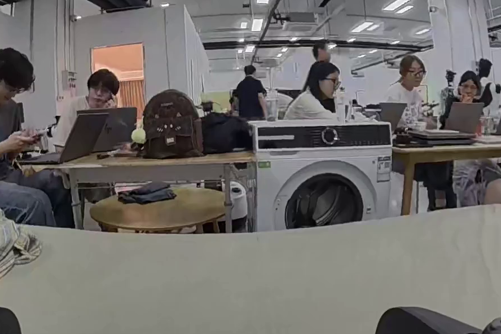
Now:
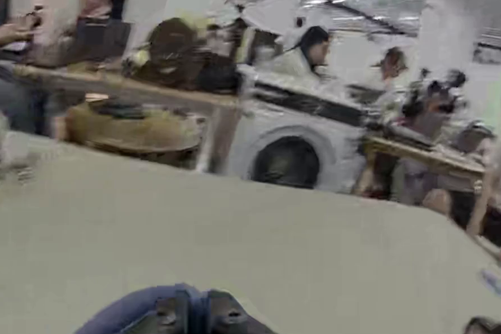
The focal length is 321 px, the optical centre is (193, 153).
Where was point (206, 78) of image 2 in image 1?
[213, 140]
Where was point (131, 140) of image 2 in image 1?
[159, 220]
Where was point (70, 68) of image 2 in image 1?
[79, 160]
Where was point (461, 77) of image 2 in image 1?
[484, 64]
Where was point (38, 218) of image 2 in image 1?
[27, 296]
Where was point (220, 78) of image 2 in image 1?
[227, 136]
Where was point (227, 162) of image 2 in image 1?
[255, 219]
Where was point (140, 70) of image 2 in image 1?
[146, 147]
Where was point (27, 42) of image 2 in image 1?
[40, 145]
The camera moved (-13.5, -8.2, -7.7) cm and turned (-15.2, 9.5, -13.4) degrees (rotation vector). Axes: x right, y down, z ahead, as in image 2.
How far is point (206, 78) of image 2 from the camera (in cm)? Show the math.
Match in image 1: (213, 140)
Lens distortion: small
Corrected for the turn = (213, 140) rotated by (15.2, -9.5, 13.4) degrees = (172, 51)
Disparity in x = 172 − 206 = -34 px
Pixels from centre = 172 − 193 = -21 px
Depth = (focal length × move right − pixels from centre × move ahead) / disparity = (321 × (-13.5) − (-21) × (-7.7)) / (-34) = (-4333.5 − 161.7) / (-34) = -4495.2 / (-34) = 132.2 cm
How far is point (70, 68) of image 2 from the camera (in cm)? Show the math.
Match in image 1: (79, 160)
Lens distortion: too large to triangulate
Estimated depth ≈ 125.4 cm
